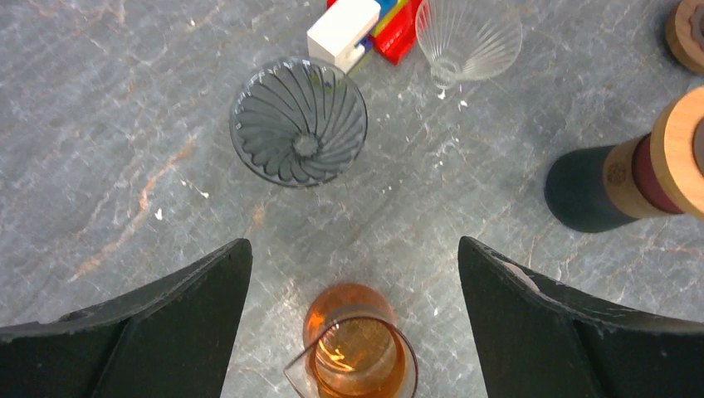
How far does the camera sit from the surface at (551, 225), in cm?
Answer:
Roughly 37.8 centimetres.
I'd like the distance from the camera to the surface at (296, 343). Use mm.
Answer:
I'd say 343 millimetres.
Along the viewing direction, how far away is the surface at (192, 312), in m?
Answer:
Approximately 0.095 metres.
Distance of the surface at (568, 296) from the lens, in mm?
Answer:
Roughly 85 millimetres from the viewpoint.
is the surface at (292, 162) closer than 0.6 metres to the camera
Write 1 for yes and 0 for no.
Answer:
1
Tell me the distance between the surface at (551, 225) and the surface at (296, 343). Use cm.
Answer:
Roughly 28.8 centimetres.
